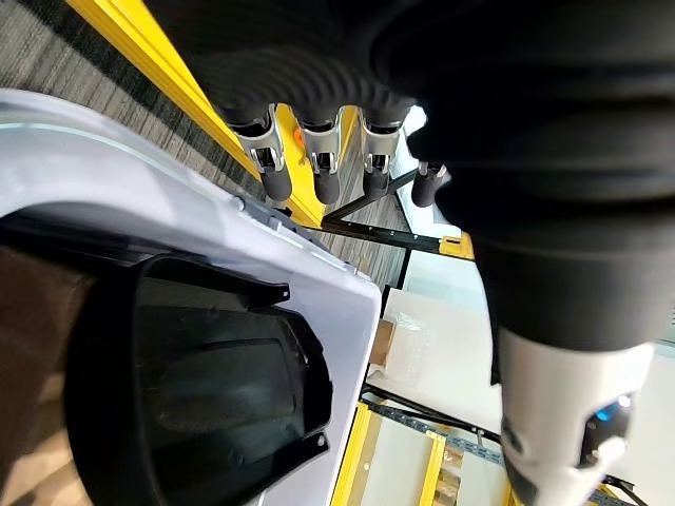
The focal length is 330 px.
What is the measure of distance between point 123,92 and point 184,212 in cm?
46.6

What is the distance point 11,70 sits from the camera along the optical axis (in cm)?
35.5

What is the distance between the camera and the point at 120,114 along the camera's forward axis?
455 millimetres

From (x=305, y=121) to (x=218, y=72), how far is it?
0.046 metres

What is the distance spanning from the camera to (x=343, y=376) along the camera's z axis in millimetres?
349

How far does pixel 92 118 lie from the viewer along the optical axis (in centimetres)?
9.1

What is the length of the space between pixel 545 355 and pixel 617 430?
23 mm

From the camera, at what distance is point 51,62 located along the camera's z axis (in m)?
0.385

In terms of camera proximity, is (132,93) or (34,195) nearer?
(34,195)

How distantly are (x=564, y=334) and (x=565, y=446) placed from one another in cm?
2.9

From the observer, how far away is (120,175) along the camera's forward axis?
98 mm

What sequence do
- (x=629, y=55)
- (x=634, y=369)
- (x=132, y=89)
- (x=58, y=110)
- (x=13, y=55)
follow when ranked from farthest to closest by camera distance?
1. (x=132, y=89)
2. (x=13, y=55)
3. (x=58, y=110)
4. (x=634, y=369)
5. (x=629, y=55)

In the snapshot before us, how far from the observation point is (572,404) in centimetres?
6.6

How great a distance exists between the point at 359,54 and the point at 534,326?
62mm

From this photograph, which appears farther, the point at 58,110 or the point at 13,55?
the point at 13,55

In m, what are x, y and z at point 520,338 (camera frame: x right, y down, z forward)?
(0.036, 0.014, 0.068)

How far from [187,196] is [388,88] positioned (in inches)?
3.50

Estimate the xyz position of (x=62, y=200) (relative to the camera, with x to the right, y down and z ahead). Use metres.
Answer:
(-0.076, -0.019, 0.089)

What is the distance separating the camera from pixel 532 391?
7.1 centimetres

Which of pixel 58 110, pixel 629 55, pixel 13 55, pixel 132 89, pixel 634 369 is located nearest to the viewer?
pixel 629 55

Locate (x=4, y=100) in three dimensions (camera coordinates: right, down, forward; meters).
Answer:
(-0.077, -0.039, 0.074)

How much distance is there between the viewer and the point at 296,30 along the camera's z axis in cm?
6.4
